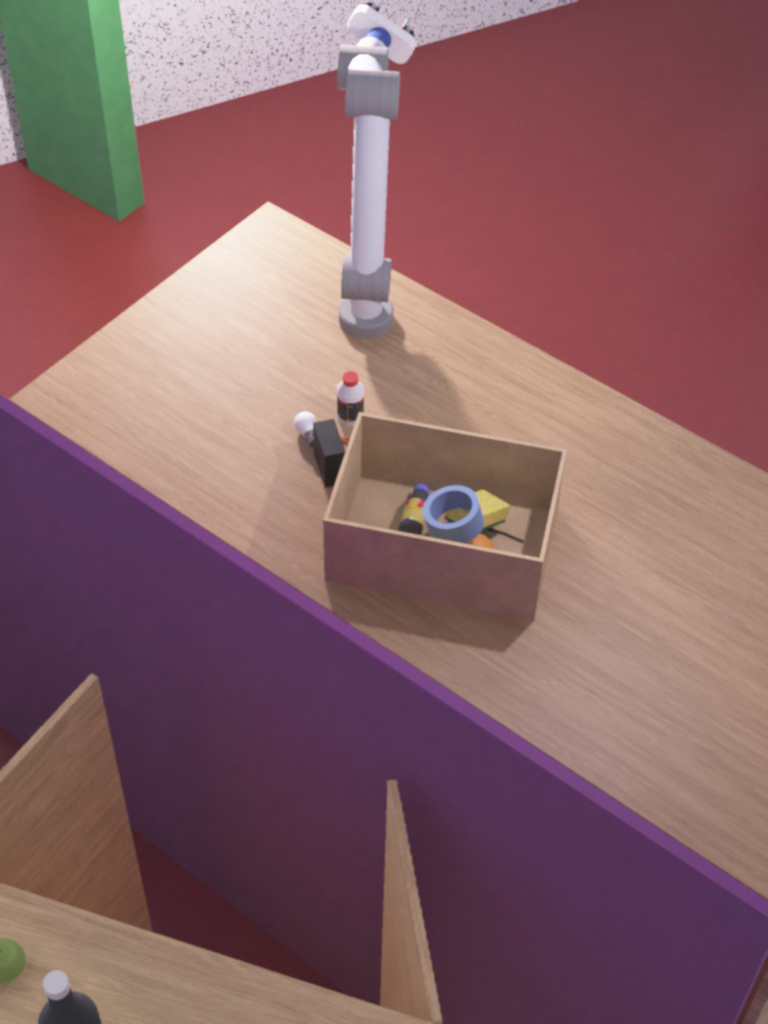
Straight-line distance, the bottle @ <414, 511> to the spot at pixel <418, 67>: 2.82m.
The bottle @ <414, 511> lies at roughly 2.93m from the camera.
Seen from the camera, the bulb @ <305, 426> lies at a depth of 3.09m.
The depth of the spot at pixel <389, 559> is 2.81m.
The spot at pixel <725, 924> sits 2.15m from the camera.
